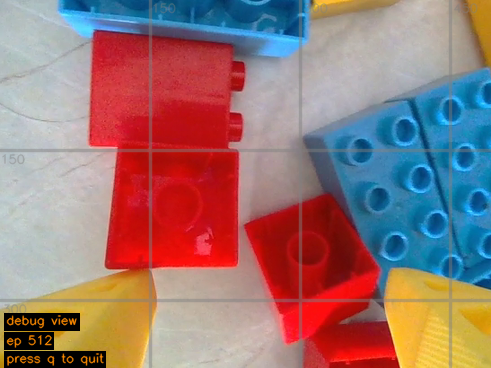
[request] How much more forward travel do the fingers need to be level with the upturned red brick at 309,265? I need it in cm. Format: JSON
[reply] {"answer_cm": 1.5}
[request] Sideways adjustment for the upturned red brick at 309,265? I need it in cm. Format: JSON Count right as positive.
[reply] {"right_cm": 1.2}
